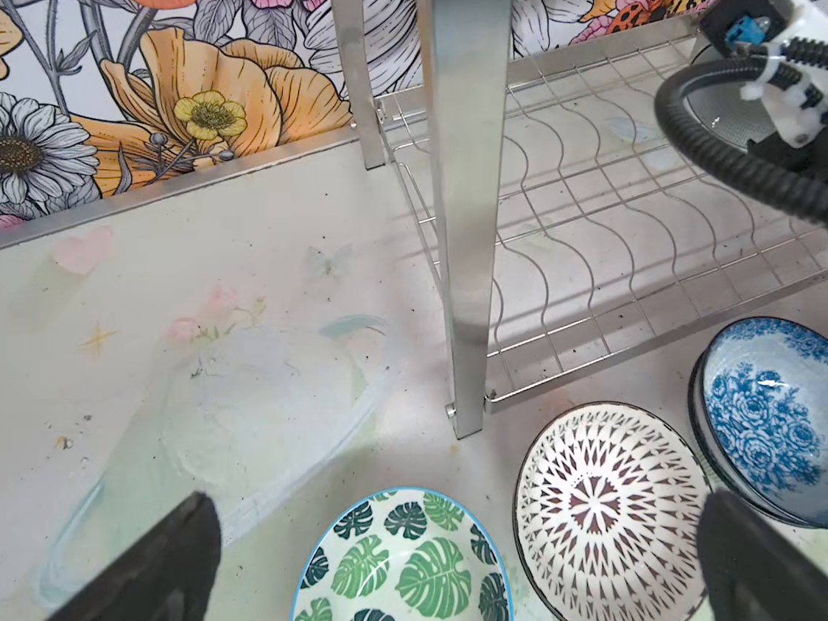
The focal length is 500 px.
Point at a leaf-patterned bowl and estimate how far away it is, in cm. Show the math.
Position in the image: (403, 613)
Endpoints: (297, 594), (509, 594)
Size in pixels = 509 − 297 = 212 px
Physical size ≈ 12.1 cm
Depth = focal length × physical size / size in pixels = 500 × 12.1 / 212 = 28.5 cm
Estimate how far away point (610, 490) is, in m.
0.33
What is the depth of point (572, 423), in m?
0.31
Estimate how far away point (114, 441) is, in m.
0.37
